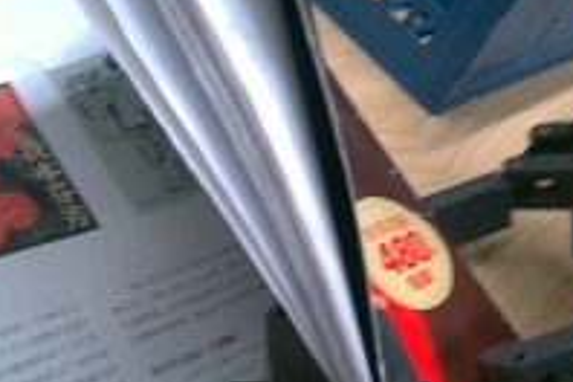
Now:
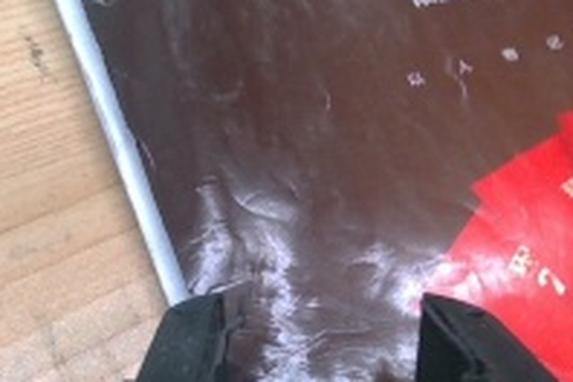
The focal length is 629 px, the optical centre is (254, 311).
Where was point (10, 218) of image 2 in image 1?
out of view
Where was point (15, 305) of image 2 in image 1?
out of view
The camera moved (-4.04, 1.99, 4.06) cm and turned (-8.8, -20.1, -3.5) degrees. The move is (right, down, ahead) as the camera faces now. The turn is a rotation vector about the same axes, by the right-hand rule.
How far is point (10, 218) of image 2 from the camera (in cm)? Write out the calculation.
Match in image 1: out of view, so can't triangulate
Depth ~ 12.9 cm
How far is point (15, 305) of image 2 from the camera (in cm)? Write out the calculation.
Match in image 1: out of view, so can't triangulate
Depth ~ 12.1 cm
